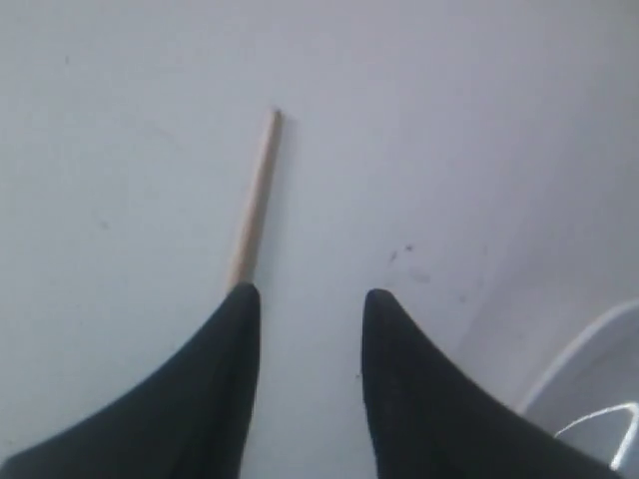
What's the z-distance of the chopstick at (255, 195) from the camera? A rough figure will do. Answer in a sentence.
The camera is 21 cm from the chopstick at (255, 195).
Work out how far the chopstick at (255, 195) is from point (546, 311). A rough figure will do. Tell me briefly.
Roughly 14 cm in a straight line.
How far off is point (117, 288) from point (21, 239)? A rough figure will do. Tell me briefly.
Somewhere around 4 cm.
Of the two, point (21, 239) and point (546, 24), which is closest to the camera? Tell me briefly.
Point (21, 239), it seems.
